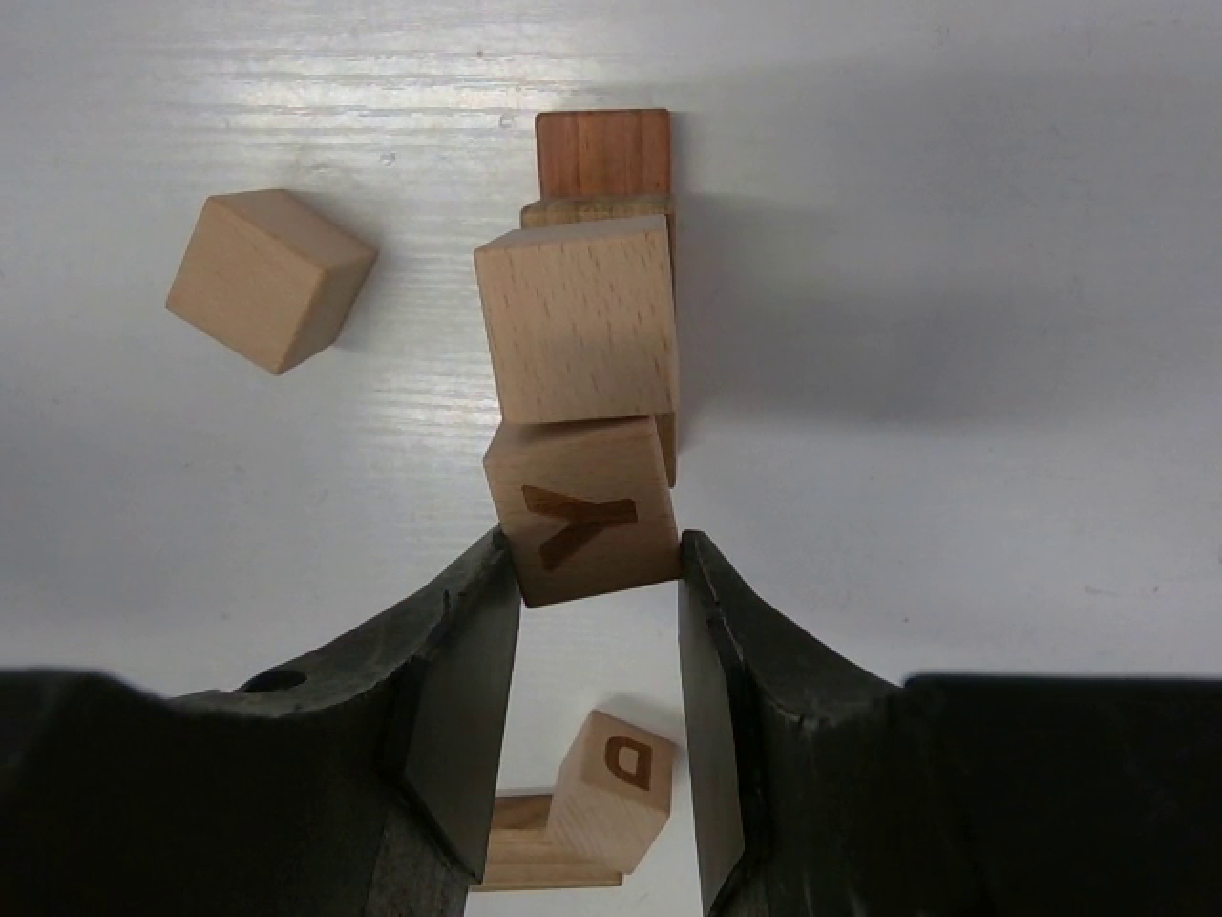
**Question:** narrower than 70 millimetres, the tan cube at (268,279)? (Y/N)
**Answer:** Y

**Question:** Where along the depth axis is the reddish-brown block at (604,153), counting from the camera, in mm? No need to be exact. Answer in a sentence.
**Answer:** I'd estimate 166 millimetres.

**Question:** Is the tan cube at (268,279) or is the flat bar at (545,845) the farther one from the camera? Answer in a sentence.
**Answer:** My answer is the flat bar.

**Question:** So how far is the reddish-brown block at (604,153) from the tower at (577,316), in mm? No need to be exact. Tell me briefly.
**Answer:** Somewhere around 65 millimetres.

